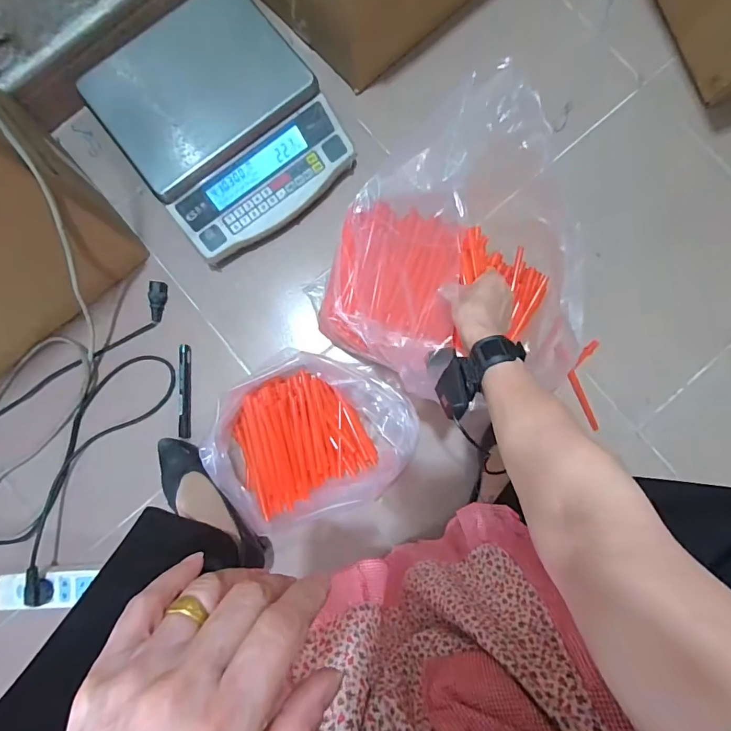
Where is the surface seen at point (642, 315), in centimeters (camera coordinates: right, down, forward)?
(43.2, -7.9, 66.7)

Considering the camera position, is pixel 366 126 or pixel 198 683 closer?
pixel 198 683

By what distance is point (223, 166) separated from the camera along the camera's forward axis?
0.593 m

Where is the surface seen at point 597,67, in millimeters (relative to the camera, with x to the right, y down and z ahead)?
(380, -491, 692)

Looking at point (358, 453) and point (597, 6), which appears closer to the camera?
point (358, 453)

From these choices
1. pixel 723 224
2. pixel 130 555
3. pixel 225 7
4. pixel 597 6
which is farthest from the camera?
pixel 597 6

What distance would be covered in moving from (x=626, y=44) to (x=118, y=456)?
1.072 metres

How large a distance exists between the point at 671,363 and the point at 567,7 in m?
0.612

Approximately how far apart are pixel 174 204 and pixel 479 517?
59.9 centimetres

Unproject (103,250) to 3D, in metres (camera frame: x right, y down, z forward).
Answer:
(-0.373, -0.163, 0.576)

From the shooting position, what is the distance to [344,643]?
40.4cm

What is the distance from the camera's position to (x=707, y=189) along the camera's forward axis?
0.623 m

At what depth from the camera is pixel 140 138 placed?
56.1 cm

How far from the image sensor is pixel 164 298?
2.141ft

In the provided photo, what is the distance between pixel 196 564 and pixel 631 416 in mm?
691

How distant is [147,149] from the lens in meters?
0.563

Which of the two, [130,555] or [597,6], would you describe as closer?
[130,555]

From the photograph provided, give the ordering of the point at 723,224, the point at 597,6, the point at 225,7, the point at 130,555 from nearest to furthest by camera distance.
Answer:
the point at 130,555
the point at 225,7
the point at 723,224
the point at 597,6

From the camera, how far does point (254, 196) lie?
62.1 centimetres

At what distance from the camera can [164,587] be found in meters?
0.192

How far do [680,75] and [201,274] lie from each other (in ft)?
2.769

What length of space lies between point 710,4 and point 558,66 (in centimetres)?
21.5

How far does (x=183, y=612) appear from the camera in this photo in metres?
0.178
